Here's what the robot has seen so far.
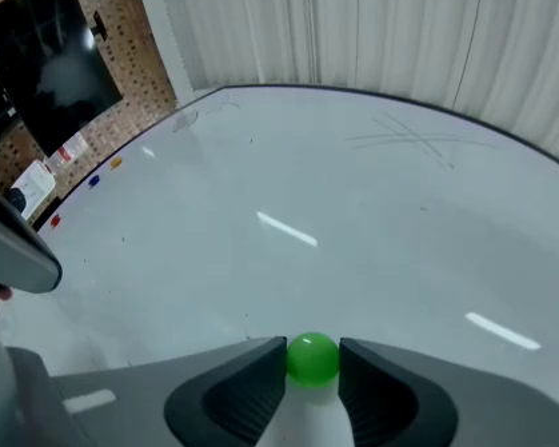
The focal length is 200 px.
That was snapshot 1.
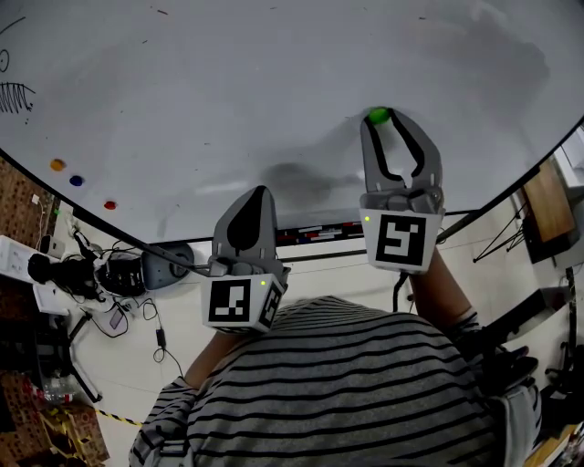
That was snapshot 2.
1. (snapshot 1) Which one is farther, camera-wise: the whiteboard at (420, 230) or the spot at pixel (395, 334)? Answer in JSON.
{"answer": "whiteboard at (420, 230)"}
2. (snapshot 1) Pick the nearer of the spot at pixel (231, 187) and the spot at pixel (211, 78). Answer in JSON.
{"answer": "spot at pixel (231, 187)"}
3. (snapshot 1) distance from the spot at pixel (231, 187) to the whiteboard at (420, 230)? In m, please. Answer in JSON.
{"answer_m": 0.197}
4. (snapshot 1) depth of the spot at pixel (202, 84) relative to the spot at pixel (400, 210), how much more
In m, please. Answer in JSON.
{"answer_m": 2.765}
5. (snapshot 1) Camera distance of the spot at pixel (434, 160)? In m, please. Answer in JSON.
{"answer_m": 0.195}
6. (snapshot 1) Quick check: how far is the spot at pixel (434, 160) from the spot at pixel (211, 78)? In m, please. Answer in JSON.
{"answer_m": 3.554}
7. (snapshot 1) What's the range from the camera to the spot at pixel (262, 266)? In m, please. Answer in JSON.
{"answer_m": 0.153}
